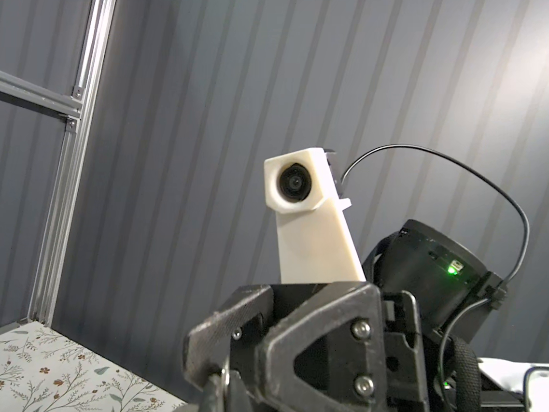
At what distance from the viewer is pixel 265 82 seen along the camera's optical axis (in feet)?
2.022

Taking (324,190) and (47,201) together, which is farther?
(47,201)

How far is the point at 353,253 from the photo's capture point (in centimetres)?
18.9

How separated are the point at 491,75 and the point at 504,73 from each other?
0.053 ft

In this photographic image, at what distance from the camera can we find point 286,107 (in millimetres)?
611

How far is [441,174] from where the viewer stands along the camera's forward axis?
1.902ft

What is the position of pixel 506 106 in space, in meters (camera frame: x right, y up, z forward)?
(0.348, 0.142, 0.568)

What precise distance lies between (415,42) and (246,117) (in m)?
0.298

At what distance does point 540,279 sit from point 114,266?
760 millimetres

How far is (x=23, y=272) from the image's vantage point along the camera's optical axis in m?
0.629

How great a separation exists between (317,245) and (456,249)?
3.97 inches

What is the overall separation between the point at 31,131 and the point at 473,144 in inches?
30.81

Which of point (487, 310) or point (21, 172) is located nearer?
point (487, 310)

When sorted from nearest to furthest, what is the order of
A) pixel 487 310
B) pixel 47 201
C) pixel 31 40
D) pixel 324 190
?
pixel 324 190 < pixel 487 310 < pixel 31 40 < pixel 47 201

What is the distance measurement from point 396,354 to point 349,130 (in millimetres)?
470

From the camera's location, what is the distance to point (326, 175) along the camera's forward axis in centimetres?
19.0

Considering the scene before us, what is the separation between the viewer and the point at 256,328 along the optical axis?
17.2 cm

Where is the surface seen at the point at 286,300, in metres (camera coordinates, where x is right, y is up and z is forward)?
(0.005, -0.050, 0.186)

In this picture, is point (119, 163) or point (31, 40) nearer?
point (31, 40)

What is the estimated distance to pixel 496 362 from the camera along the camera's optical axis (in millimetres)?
283

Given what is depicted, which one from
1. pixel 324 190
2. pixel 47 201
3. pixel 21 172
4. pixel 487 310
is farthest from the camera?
pixel 47 201

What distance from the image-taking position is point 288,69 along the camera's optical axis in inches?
24.01

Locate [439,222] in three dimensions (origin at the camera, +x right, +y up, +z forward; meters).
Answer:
(0.261, -0.026, 0.581)
